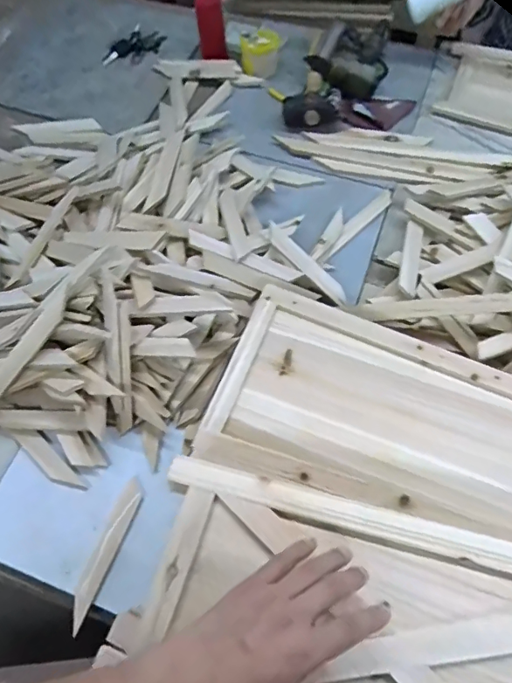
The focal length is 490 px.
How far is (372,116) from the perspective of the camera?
3.095 ft

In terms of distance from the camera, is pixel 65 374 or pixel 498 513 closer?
pixel 498 513

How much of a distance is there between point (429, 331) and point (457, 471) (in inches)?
10.71

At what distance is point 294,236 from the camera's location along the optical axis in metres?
0.829

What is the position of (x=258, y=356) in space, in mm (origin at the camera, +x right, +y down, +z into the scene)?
(3, 21, 667)

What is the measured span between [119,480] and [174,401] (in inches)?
5.33

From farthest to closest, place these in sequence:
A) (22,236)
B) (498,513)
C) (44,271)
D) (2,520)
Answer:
(22,236)
(44,271)
(2,520)
(498,513)

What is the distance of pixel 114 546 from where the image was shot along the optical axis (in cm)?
66.5

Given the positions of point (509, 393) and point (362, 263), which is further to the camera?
point (362, 263)

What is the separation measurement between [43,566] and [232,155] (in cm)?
73.3

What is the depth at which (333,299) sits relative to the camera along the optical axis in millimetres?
780

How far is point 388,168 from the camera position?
35.34 inches

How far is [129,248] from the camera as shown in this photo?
2.460 ft

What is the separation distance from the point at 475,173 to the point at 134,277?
63.9cm

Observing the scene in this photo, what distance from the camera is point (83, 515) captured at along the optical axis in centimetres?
69.4

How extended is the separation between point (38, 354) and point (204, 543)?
372 millimetres

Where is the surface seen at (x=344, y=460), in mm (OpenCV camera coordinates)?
(109, 146, 599)

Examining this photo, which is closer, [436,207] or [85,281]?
[85,281]

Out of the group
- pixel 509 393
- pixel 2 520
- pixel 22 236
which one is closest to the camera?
pixel 509 393

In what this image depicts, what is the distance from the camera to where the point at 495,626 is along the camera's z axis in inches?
17.25

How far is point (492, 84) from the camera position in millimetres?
974

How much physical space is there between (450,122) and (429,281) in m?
0.403

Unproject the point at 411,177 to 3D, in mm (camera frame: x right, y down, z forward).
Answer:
(282, -296, 885)
